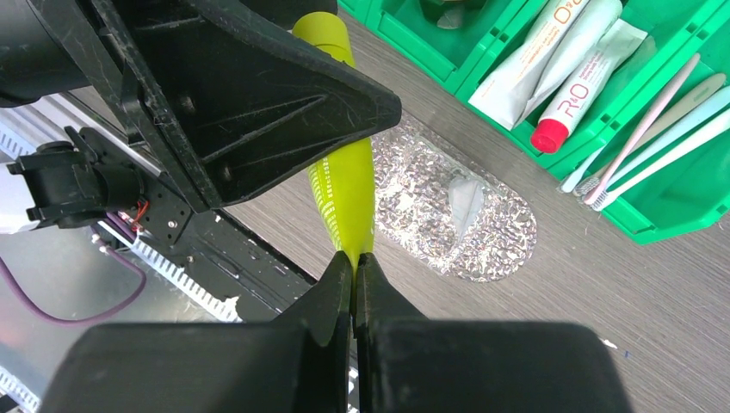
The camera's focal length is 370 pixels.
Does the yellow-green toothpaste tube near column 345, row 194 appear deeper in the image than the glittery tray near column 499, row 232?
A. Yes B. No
B

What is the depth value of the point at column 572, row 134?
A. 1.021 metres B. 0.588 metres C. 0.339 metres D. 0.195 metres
C

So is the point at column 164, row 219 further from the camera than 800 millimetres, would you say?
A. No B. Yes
A

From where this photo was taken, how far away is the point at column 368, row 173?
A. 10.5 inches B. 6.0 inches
B

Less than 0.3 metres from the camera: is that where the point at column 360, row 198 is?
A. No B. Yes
B

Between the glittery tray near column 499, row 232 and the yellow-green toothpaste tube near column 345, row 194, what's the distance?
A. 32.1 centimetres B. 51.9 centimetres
A

